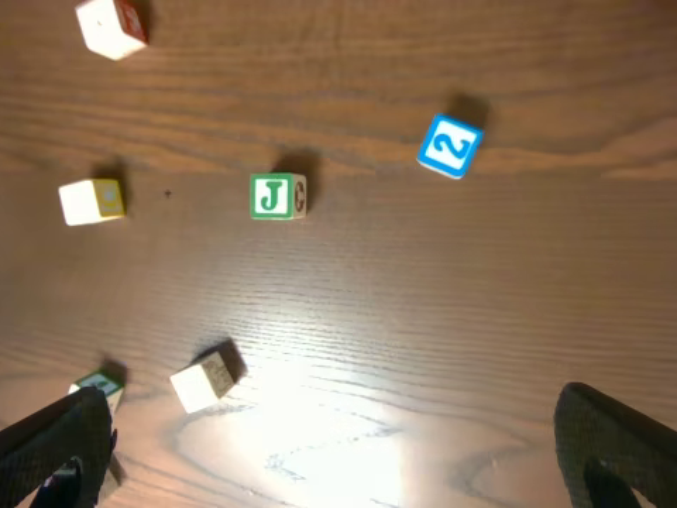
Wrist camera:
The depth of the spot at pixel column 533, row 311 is 0.30 m.
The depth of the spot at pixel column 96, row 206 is 0.33 m.
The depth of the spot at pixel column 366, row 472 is 0.34 m.
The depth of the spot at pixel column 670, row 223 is 0.28 m.
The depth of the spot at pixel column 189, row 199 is 0.35 m.
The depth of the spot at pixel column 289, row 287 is 0.34 m.
